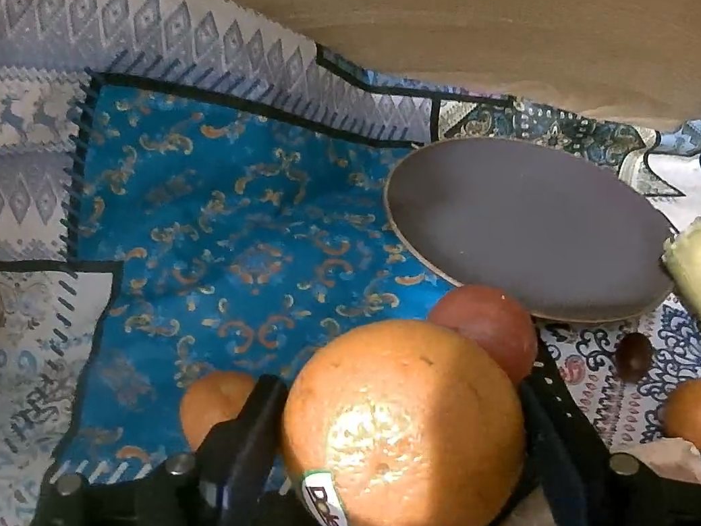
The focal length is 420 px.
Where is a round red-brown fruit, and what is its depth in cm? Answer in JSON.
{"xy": [487, 315], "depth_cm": 15.3}
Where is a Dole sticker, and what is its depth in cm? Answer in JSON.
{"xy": [318, 489], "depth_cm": 8.3}
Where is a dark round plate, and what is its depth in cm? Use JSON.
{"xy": [539, 224], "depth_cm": 26.5}
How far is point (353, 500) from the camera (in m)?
0.081
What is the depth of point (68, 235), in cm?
18.3
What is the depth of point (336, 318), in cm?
20.3
